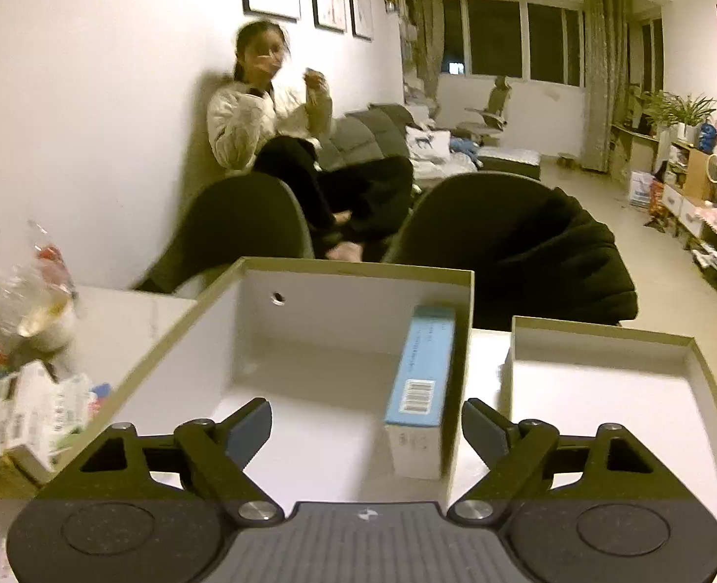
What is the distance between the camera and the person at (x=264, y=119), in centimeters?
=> 106.4
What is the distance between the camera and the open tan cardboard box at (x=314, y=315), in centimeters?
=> 39.9
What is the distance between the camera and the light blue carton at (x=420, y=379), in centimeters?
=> 26.7
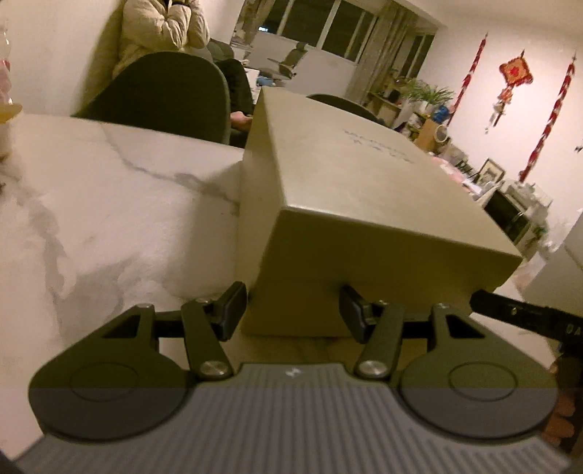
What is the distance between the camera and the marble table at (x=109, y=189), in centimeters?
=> 25.4
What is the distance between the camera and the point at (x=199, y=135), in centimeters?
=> 58.3
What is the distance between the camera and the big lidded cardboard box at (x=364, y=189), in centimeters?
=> 15.5
